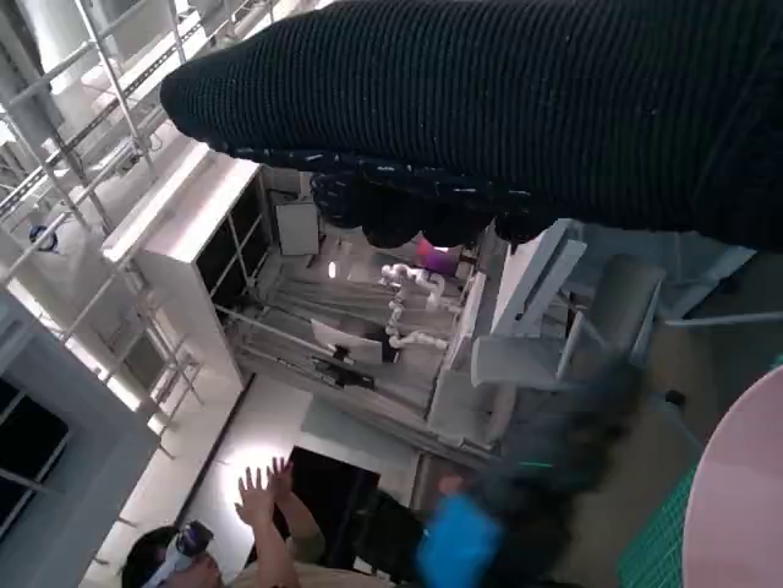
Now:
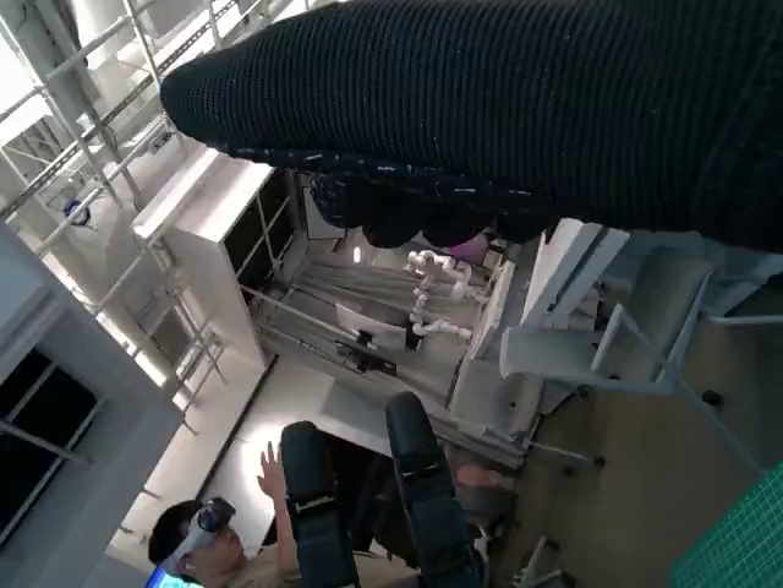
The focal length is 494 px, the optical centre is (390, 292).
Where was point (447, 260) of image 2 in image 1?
[420, 272]
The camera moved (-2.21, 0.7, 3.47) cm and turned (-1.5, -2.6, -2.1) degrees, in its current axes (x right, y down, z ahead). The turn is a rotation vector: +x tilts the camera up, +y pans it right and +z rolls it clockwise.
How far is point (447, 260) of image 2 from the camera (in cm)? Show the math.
Match in image 1: (420, 272)
Lens distortion: small
Without the rotation = (420, 272) rotated by (1.5, 2.6, 2.1) degrees = (444, 260)
Shift in x = 444 - 447 = -3 px, too small to triangulate
Depth by eye ≈ 376.5 cm
